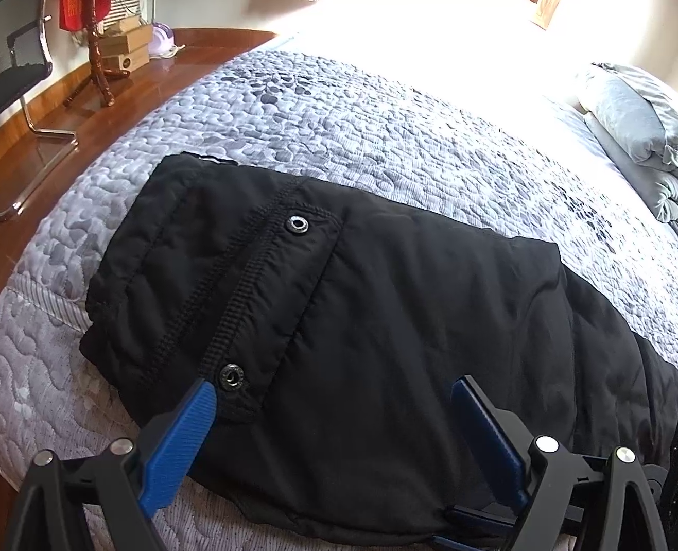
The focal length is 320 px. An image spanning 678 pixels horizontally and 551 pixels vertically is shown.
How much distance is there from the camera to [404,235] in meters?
0.188

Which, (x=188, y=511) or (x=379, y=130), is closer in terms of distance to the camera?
(x=188, y=511)

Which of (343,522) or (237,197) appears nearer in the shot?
(343,522)

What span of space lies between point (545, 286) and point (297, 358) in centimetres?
20.2

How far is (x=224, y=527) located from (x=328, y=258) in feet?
0.509

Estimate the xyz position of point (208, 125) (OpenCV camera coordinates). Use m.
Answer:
(-0.148, -0.174, 0.310)

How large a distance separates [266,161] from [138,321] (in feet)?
0.641

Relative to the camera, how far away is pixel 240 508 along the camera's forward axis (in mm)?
115

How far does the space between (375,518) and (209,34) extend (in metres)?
2.519

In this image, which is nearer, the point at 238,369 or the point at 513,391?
the point at 238,369

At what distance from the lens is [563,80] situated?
45.73 inches

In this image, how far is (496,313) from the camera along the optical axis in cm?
18.3

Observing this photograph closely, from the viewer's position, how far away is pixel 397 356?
156 millimetres

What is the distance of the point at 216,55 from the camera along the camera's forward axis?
63.31 inches

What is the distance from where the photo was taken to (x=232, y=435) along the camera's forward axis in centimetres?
12.5

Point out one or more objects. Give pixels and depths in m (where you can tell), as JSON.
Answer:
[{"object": "coat stand", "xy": [92, 35]}, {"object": "bundled grey blanket", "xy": [643, 132]}, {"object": "wooden floor", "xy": [76, 111]}, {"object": "grey quilted bed", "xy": [334, 111], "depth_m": 0.378}]

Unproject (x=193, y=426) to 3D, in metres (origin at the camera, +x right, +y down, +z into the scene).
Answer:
(-0.046, 0.047, 0.084)

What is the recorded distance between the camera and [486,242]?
220mm
